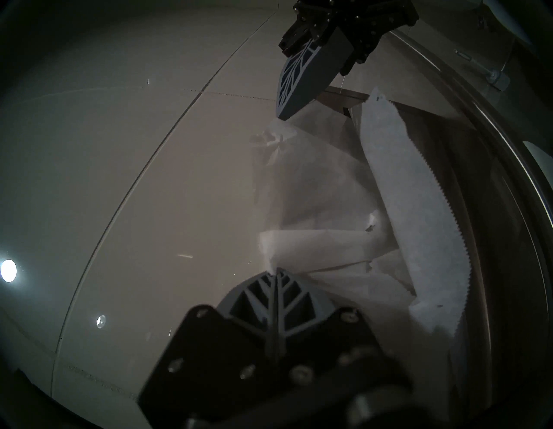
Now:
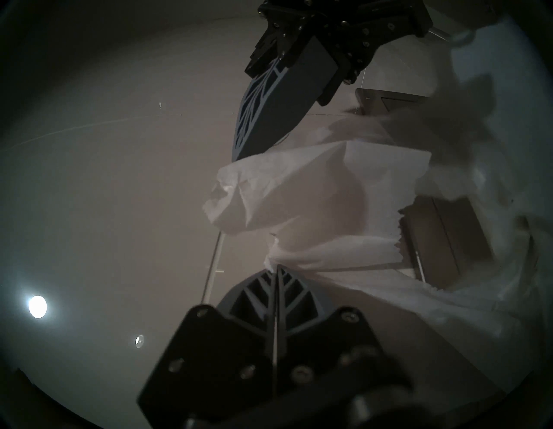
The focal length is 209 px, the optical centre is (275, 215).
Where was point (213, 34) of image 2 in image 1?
[197, 22]
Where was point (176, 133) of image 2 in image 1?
[131, 103]
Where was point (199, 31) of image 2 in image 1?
[187, 17]
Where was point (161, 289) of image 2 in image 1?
[85, 210]
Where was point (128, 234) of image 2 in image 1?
[74, 173]
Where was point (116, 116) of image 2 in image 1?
[90, 86]
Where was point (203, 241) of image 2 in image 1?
[123, 181]
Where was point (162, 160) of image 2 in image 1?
[113, 123]
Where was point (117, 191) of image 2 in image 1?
[75, 144]
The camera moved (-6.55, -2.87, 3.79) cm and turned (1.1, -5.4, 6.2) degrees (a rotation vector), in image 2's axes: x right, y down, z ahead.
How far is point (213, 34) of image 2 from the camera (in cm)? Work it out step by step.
Match in image 1: (197, 22)
Lens distortion: too large to triangulate
Estimated depth ~ 49.9 cm
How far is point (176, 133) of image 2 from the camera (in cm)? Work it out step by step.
Match in image 1: (131, 103)
Lens distortion: too large to triangulate
Estimated depth ~ 20.7 cm
